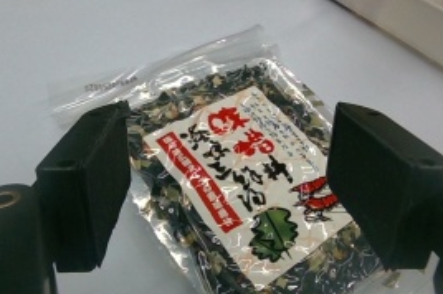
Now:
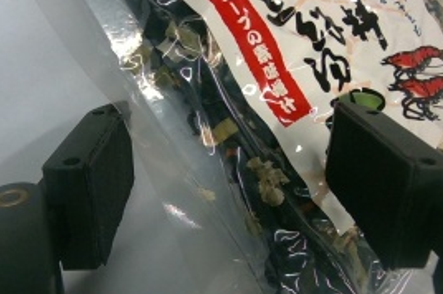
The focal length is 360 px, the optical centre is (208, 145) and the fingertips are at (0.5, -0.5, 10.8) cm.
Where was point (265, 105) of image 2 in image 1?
[214, 223]
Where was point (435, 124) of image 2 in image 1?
[327, 223]
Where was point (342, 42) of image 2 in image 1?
[261, 183]
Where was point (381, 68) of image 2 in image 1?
[288, 194]
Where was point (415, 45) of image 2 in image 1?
[314, 177]
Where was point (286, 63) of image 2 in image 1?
[226, 199]
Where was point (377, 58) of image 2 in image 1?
[285, 189]
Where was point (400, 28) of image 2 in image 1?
[303, 169]
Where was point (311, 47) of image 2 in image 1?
[242, 188]
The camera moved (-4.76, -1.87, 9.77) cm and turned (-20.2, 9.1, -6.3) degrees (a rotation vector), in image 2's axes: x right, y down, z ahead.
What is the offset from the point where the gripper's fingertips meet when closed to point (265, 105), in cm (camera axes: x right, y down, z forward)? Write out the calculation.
Match in image 1: (214, 223)
Lens distortion: small
With the camera's turn undone = (214, 223) rotated by (20.2, -9.1, 6.3) degrees = (155, 92)
Disparity in x = 155 - 265 = -110 px
Pixels from centre = 155 - 208 = -53 px
Depth = (focal length · move right - pixels from centre · move ahead) / disparity = (360 · (-4.76) - (-53) · 9.77) / (-110) = (-1713.6 - (-517.81)) / (-110) = -1195.79 / (-110) = 10.9 cm
Right of the camera = (x - centre x) · depth / focal length = (265 - 208) · 10.9 / 360 = 1.7 cm
Down from the camera = (y - centre y) · depth / focal length = (105 - 145) · 10.9 / 360 = -1.2 cm
From the fingertips = (right, down, depth) - fingertips = (1.7, -1.2, 10.9) - (0.5, -0.5, 10.8) = (1.2, -0.7, 0.1) cm
If I closed now, would that point be between the fingertips? yes
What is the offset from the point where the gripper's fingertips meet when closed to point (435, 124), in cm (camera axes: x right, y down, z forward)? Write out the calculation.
Match in image 1: (327, 223)
Lens distortion: small
With the camera's turn undone = (327, 223) rotated by (20.2, -9.1, 6.3) degrees = (262, 103)
Disparity in x = 262 - 435 = -173 px
Pixels from centre = 262 - 208 = 54 px
Depth = (focal length · move right - pixels from centre · move ahead) / disparity = (360 · (-4.76) - 54 · 9.77) / (-173) = (-1713.6 - 527.58) / (-173) = -2241.18 / (-173) = 13.0 cm
Right of the camera = (x - centre x) · depth / focal length = (435 - 208) · 13.0 / 360 = 8.2 cm
Down from the camera = (y - centre y) · depth / focal length = (124 - 145) · 13.0 / 360 = -0.8 cm
From the fingertips = (right, down, depth) - fingertips = (8.2, -0.8, 13.0) - (0.5, -0.5, 10.8) = (7.7, -0.3, 2.2) cm
If I closed now, would that point be between the fingertips? no
